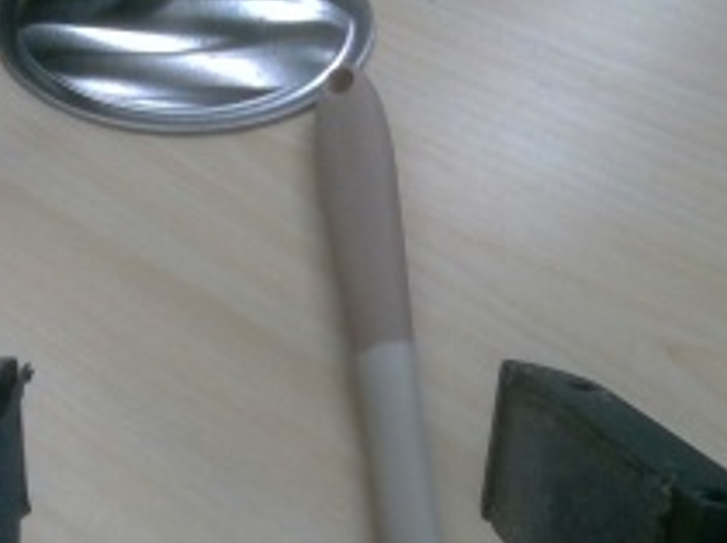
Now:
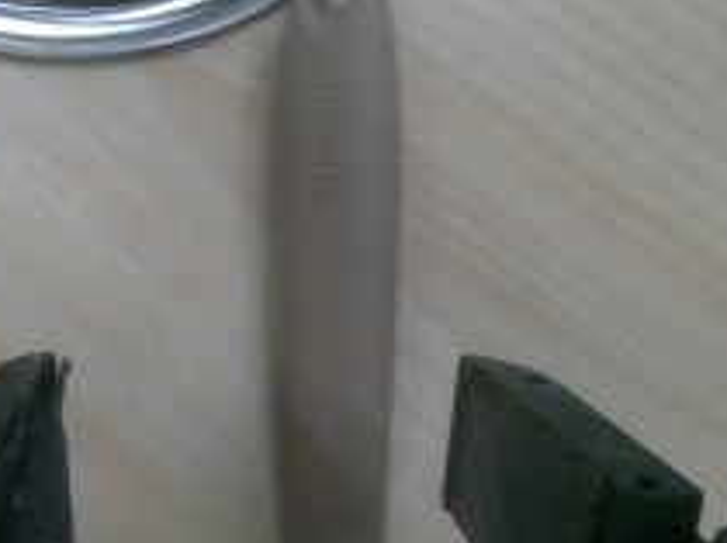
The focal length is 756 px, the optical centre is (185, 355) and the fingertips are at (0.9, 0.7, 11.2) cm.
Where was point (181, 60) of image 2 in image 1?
[259, 132]
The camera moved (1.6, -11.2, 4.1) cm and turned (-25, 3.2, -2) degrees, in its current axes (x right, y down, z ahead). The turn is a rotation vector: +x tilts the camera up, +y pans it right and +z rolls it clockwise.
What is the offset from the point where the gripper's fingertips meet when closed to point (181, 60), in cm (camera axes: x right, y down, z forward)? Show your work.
Match in image 1: (259, 132)
Lens distortion: small
Without the rotation = (259, 132) rotated by (25, -3.2, 2) degrees = (247, -307)
Parallax in y = -307 - 60 = -367 px
Pixels from centre = -307 - 355 = -662 px
Depth = (focal length · move down - pixels from centre · move ahead) / parallax = (756 · (-11.2) - (-662) · 4.1) / (-367) = (-8467.2 - (-2714.2)) / (-367) = -5753 / (-367) = 15.7 cm
Right of the camera = (x - centre x) · depth / focal length = (181 - 185) · 15.7 / 756 = -0.1 cm
Down from the camera = (y - centre y) · depth / focal length = (60 - 355) · 15.7 / 756 = -6.1 cm
From the fingertips = (right, down, depth) - fingertips = (-0.1, -6.1, 15.7) - (0.9, 0.7, 11.2) = (-1.0, -6.8, 4.5) cm
If I closed now, would that point be between the fingertips? no
